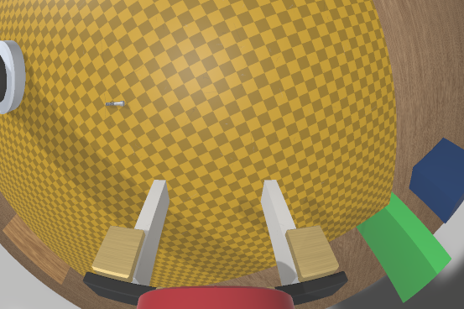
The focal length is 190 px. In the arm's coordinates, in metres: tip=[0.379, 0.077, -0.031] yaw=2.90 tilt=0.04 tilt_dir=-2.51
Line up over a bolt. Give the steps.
Bolt: pixel (116, 103)
Spot straight below the gripper: (213, 153)
Offset right in the picture: about -0.084 m
Offset up in the picture: about 0.050 m
Picture right, in the arm's axes = (cos(yaw), sin(yaw)) = (cos(2.90), sin(2.90)) = (-0.971, 0.239)
Picture up, in the arm's axes = (-sin(yaw), cos(yaw)) = (-0.239, -0.971)
Move = offset right * picture right + offset up * picture up = -0.084 * (-0.971, 0.239) + 0.050 * (-0.239, -0.971) = (0.070, -0.069) m
Goal = tip + move = (0.379, 0.077) + (0.070, -0.069) = (0.449, 0.008) m
Distance to move = sqrt(0.070^2 + (-0.069)^2) = 0.098 m
Lined up before moving (within 0.02 m)? 0.098 >= 0.02, so no
